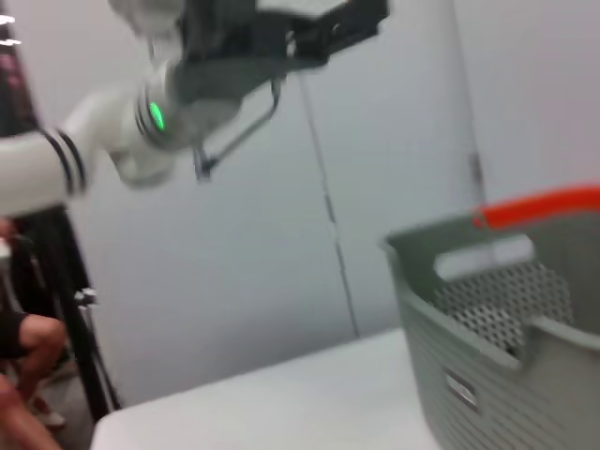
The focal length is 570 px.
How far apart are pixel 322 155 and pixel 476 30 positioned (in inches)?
10.93

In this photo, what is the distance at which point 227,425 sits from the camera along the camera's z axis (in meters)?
0.663

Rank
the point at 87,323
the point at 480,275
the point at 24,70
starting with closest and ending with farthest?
the point at 480,275 < the point at 24,70 < the point at 87,323

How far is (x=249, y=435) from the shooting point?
2.068 feet

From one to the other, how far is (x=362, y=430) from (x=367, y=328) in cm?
34.4

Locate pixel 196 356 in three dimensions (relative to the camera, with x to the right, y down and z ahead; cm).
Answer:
(-17.5, 20.5, 91.3)

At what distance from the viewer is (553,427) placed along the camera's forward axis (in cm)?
32.6

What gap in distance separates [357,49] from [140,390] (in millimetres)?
632

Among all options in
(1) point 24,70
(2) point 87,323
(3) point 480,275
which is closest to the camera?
(3) point 480,275

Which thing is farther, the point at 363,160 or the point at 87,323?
the point at 87,323

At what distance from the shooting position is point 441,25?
0.859 m

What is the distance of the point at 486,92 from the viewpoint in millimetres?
802

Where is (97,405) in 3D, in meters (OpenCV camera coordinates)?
(-0.436, 0.370, 1.199)

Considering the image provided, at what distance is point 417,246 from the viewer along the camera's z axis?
0.595 metres

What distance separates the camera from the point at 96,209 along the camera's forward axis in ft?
2.817

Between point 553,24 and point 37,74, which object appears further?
point 37,74

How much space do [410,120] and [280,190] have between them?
0.747 ft

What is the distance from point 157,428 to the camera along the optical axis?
2.265ft

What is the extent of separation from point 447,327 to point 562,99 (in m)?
0.384

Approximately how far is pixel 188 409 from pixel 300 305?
0.260 meters

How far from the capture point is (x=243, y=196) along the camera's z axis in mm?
876

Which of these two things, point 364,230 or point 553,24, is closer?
point 553,24

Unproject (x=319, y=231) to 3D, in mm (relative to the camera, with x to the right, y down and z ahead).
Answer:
(22, 4, 897)
